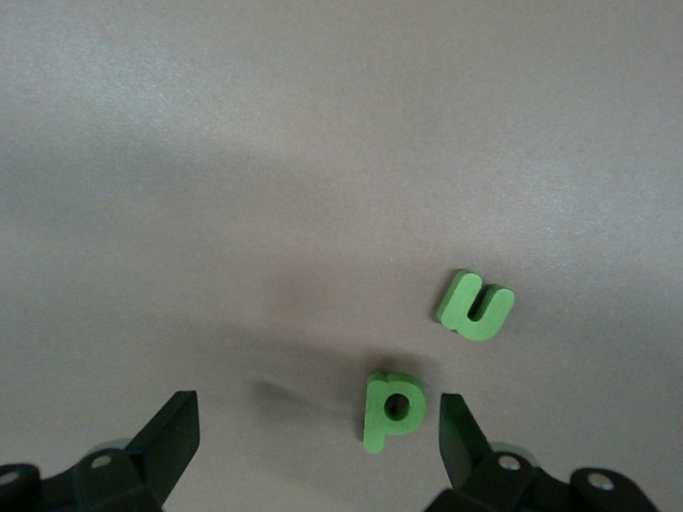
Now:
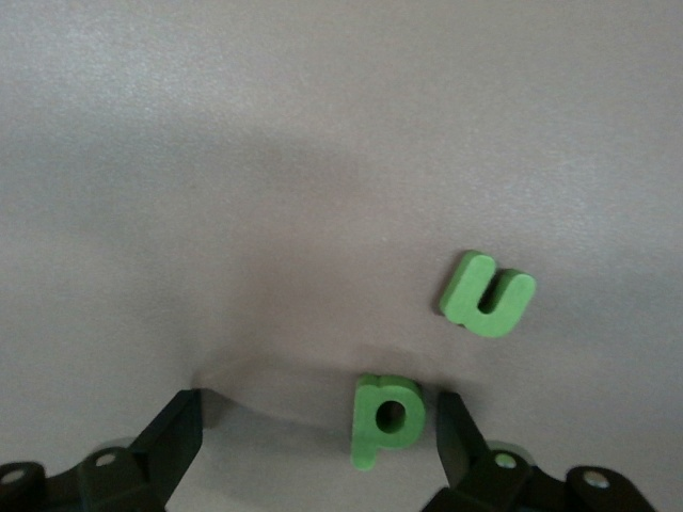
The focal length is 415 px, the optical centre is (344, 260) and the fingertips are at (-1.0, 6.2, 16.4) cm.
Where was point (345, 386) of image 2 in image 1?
[357, 381]
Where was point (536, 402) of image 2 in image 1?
[517, 395]
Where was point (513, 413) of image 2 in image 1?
[499, 404]
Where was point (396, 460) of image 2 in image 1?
[401, 444]
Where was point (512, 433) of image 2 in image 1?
[499, 422]
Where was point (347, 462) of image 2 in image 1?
[359, 444]
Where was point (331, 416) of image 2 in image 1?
[346, 406]
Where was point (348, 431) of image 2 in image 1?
[361, 418]
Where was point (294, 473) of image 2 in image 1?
[313, 453]
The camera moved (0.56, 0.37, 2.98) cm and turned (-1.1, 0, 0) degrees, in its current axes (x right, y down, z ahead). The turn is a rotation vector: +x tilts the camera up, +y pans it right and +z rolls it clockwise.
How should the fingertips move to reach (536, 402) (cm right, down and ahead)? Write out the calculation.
In image 1: (517, 395)
Lens distortion: small
With the camera's turn undone = (517, 395) rotated by (1.1, 0, 0) degrees = (516, 386)
Disparity in x = 516 - 536 = -20 px
Pixels from centre = 516 - 344 = 172 px
Depth = (focal length × move right - pixels from centre × move ahead) / disparity = (415 × 0.56 - 172 × 2.98) / (-20) = (232.4 - 512.56) / (-20) = -280.16 / (-20) = 14.0 cm
Right of the camera = (x - centre x) × depth / focal length = (536 - 344) × 14.0 / 415 = 6.5 cm
Down from the camera = (y - centre y) × depth / focal length = (402 - 260) × 14.0 / 415 = 4.8 cm
From the fingertips = (right, down, depth) - fingertips = (6.5, 4.8, 14.0) - (-1.0, 6.2, 16.4) = (7.5, -1.4, -2.4) cm
Would closing now pinch that exact spot? no
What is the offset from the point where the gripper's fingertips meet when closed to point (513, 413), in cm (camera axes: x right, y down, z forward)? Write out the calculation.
In image 1: (499, 404)
Lens distortion: small
With the camera's turn undone = (499, 404) rotated by (1.1, 0, 0) degrees = (498, 395)
Disparity in y = 395 - 413 = -18 px
Pixels from centre = 395 - 260 = 135 px
Depth = (focal length × move down - pixels from centre × move ahead) / disparity = (415 × 0.37 - 135 × 2.98) / (-18) = (153.55 - 402.3) / (-18) = -248.75 / (-18) = 13.8 cm
Right of the camera = (x - centre x) × depth / focal length = (513 - 344) × 13.8 / 415 = 5.6 cm
Down from the camera = (y - centre y) × depth / focal length = (413 - 260) × 13.8 / 415 = 5.1 cm
From the fingertips = (right, down, depth) - fingertips = (5.6, 5.1, 13.8) - (-1.0, 6.2, 16.4) = (6.6, -1.1, -2.6) cm
Would closing now pinch that exact spot? no
